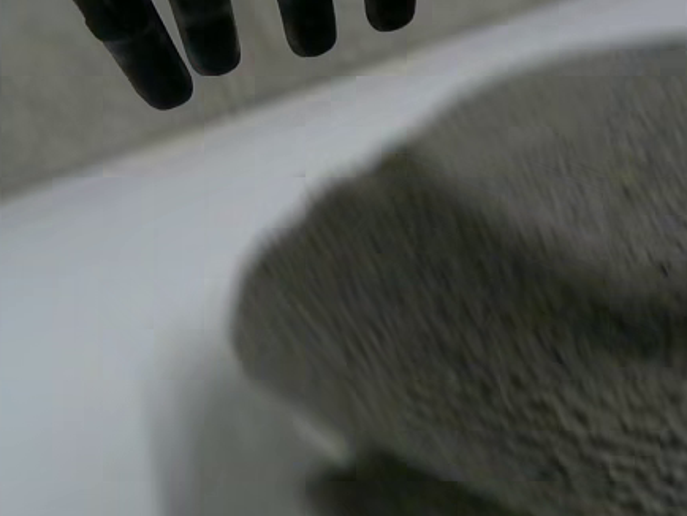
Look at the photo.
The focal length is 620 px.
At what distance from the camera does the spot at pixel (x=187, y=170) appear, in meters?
0.568 m
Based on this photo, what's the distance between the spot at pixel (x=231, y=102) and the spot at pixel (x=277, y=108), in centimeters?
5.5 cm
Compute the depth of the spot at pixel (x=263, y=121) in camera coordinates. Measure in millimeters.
644 mm
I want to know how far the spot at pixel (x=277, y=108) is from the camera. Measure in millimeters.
671 mm
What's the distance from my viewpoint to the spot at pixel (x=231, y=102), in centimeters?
68.9 cm
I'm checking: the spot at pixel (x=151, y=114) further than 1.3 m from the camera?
No
